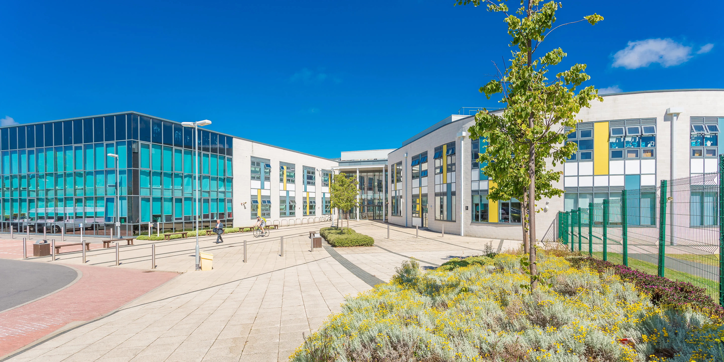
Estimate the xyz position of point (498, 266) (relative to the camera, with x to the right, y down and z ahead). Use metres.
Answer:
(3.84, 2.41, 9.01)

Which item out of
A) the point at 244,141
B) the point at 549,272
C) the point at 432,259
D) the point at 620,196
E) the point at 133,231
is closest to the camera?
the point at 549,272

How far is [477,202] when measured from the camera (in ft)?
79.8

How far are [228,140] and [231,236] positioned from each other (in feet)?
36.9

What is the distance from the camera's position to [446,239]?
23469 mm

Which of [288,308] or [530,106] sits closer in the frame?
[530,106]

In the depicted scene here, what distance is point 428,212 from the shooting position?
3181 cm

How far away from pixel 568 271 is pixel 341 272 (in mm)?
7181

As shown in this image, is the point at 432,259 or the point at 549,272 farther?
the point at 432,259

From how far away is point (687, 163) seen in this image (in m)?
18.5

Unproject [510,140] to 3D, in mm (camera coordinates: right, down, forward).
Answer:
(2750, -758, 5922)

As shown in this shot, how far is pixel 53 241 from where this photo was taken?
15.2 m

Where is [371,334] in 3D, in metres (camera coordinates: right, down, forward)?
(0.13, 2.01, 4.20)

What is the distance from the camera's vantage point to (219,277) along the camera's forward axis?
38.4ft

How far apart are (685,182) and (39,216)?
4192 centimetres

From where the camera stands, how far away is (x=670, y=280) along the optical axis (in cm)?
625

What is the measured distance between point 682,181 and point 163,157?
32159 millimetres

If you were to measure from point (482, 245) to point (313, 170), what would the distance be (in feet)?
100

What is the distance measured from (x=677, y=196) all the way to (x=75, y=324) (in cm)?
1298

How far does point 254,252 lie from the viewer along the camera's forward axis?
17875 mm

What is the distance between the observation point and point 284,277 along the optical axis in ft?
36.9

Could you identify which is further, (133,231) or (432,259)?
(133,231)

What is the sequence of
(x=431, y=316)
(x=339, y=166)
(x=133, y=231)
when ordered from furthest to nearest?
(x=339, y=166)
(x=133, y=231)
(x=431, y=316)
